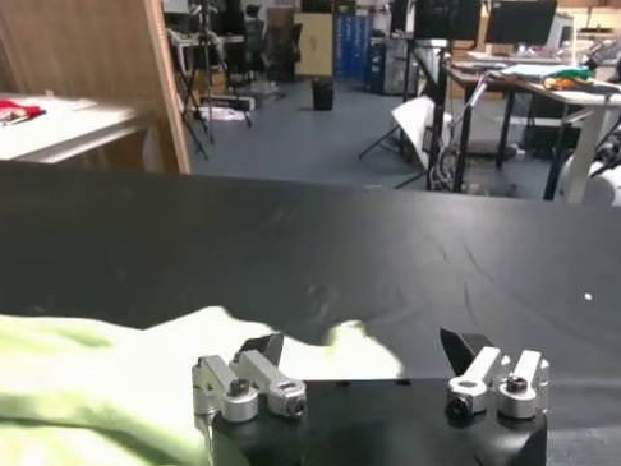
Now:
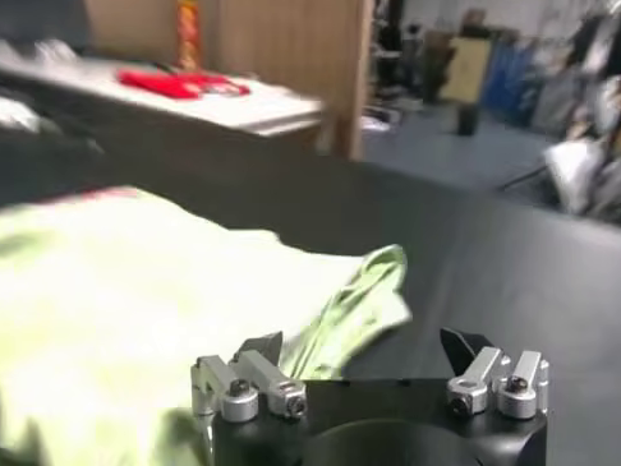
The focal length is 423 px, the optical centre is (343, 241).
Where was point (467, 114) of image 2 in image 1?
[318, 89]
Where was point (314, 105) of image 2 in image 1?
[125, 113]
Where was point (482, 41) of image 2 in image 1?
[324, 14]
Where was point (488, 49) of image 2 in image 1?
[332, 21]
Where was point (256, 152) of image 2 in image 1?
[29, 184]
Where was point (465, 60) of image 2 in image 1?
[312, 35]
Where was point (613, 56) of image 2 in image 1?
[418, 21]
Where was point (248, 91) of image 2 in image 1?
[39, 111]
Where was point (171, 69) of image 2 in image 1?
out of view
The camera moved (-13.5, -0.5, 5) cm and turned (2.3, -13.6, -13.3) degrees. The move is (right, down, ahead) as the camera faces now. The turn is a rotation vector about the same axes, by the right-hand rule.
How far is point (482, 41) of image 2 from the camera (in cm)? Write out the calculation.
In image 1: (324, 14)
Lens distortion: small
With the camera's turn undone = (324, 14) rotated by (-2.3, 13.6, 13.3) degrees = (476, 42)
Disparity in x = 476 - 482 = -6 px, too small to triangulate
Depth ≈ 674.7 cm
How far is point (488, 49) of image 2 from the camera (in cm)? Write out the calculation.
In image 1: (332, 21)
Lens distortion: small
With the camera's turn undone = (332, 21) rotated by (-2.3, 13.6, 13.3) degrees = (483, 50)
Disparity in x = 483 - 488 = -5 px, too small to triangulate
Depth ≈ 675.6 cm
